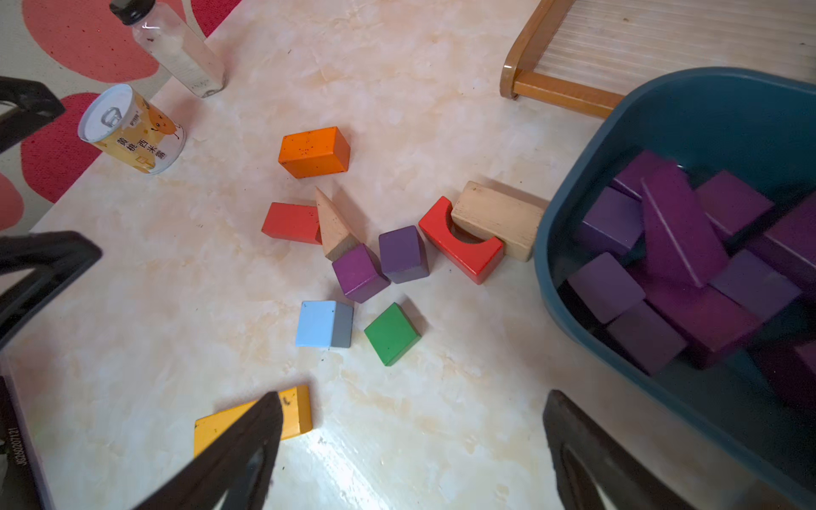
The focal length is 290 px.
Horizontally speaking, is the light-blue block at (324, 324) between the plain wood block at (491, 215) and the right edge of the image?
No.
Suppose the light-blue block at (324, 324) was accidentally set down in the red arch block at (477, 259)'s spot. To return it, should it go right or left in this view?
Left.
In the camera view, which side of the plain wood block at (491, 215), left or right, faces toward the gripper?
Left.
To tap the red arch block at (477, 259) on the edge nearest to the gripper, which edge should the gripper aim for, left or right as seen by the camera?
Left.
